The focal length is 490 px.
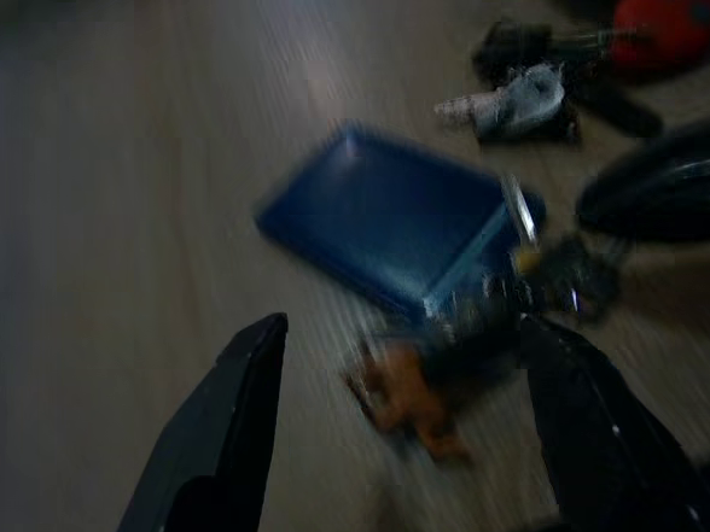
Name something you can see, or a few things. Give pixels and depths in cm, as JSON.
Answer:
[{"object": "charm", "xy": [402, 397], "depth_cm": 15.4}]

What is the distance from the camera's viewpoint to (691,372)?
0.146m

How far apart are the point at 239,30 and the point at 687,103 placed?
27.3 cm

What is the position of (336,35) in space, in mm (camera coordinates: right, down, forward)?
(-12, -143, 297)

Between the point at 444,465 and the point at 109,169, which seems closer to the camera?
the point at 444,465

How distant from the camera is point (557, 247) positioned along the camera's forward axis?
0.570 feet

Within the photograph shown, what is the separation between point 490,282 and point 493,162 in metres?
0.068

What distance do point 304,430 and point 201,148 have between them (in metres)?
0.175

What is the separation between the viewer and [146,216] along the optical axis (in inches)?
9.95

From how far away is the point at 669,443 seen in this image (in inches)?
2.62

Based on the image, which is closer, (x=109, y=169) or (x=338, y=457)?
(x=338, y=457)

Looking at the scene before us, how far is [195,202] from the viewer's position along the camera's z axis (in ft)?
0.816

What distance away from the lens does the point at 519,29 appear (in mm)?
232

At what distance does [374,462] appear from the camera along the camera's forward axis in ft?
0.516

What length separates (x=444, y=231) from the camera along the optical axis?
0.192 m

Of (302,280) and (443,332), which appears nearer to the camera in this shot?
(443,332)

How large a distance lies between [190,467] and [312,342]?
0.122 metres

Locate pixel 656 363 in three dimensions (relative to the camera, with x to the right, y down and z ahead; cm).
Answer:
(9.7, 3.2, 15.0)
